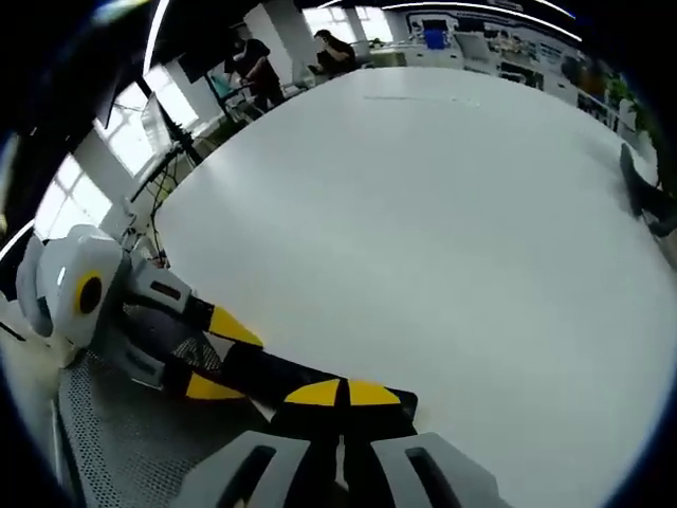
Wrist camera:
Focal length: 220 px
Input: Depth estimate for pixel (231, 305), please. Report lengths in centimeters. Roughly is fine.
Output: roughly 22 cm
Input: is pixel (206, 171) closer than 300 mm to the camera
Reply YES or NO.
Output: NO
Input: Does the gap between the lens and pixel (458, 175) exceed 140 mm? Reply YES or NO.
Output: YES
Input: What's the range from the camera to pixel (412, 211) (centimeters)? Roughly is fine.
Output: roughly 21 cm
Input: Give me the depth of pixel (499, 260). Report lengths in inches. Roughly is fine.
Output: roughly 6 in
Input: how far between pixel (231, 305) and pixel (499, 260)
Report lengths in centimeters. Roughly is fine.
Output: roughly 26 cm
